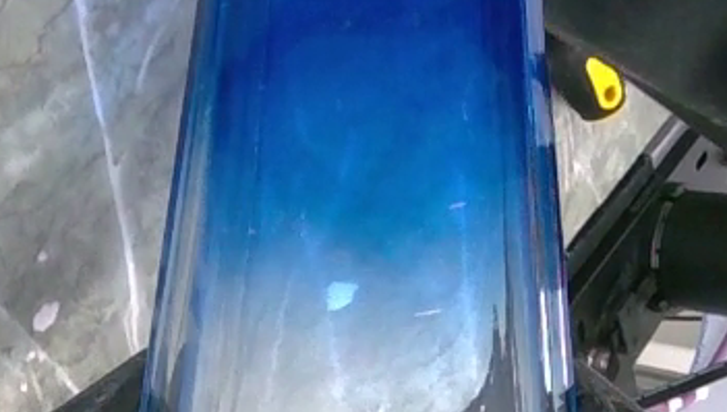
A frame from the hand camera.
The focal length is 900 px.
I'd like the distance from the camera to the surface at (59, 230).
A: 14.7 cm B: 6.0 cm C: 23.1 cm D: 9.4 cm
C
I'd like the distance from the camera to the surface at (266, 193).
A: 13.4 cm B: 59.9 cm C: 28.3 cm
A
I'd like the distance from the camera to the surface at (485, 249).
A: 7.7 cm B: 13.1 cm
B
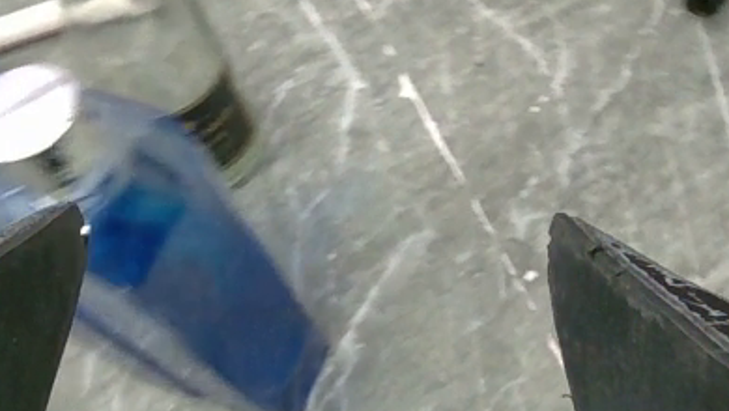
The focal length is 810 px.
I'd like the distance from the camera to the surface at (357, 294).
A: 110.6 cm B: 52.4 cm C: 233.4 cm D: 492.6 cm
B
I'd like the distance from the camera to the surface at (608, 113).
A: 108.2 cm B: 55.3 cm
B
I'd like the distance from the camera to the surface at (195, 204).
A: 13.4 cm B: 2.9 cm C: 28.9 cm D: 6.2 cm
C
